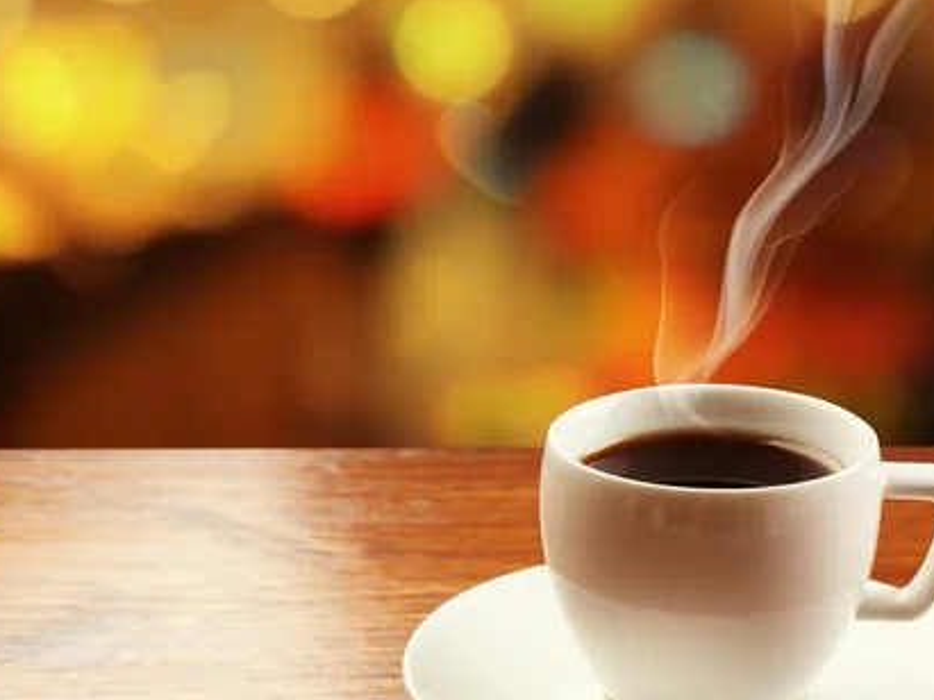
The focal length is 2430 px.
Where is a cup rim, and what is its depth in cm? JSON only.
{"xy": [719, 489], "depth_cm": 57.1}
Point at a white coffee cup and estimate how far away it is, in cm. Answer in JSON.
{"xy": [728, 553], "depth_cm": 57.1}
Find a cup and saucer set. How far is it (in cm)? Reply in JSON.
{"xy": [723, 626], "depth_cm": 57.4}
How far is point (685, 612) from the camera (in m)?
0.575
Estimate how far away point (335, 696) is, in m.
0.631
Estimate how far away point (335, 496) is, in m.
0.804
